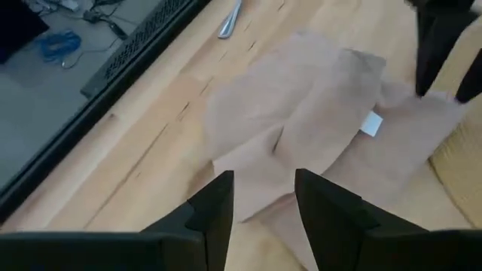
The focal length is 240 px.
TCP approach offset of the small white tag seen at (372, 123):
16.3 cm.
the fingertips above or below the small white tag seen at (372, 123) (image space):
Below.
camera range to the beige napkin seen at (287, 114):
30.1 cm.
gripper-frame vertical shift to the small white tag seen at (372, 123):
Down: 2.1 cm.
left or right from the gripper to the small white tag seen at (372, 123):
Right.
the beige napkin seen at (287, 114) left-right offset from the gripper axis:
Right: 4.4 cm.
